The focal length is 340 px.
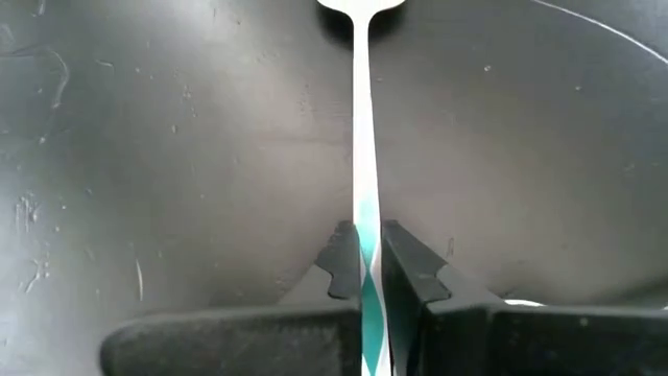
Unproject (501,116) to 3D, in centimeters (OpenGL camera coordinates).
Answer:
(5.4, 2.3, -10.8)

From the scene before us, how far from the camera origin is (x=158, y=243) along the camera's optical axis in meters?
0.111

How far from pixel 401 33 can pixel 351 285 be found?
91 mm

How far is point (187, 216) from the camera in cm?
11.1

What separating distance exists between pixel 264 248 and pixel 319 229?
19 millimetres

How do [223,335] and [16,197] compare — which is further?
[16,197]

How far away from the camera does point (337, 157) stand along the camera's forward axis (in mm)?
111

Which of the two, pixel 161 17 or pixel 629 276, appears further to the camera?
pixel 161 17

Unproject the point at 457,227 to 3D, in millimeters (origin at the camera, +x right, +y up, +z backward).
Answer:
(38, -12, -103)

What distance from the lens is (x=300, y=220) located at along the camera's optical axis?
10.8cm

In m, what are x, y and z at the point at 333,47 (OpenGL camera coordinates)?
(0.000, 0.049, -0.118)

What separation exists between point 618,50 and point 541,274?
0.255 ft

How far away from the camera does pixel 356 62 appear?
116 millimetres

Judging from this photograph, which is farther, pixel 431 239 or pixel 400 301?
pixel 431 239

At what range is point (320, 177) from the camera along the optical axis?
110 mm

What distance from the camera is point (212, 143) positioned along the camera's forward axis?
11.5cm

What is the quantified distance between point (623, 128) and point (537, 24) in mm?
44

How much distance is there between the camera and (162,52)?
12.4cm

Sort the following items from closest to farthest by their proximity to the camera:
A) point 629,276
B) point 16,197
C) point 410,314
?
1. point 410,314
2. point 629,276
3. point 16,197

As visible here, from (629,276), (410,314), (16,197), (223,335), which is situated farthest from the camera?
(16,197)

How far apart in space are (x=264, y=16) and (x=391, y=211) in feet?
0.277

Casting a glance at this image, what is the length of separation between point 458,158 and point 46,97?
0.150 m

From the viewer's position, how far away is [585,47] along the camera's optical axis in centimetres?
11.0
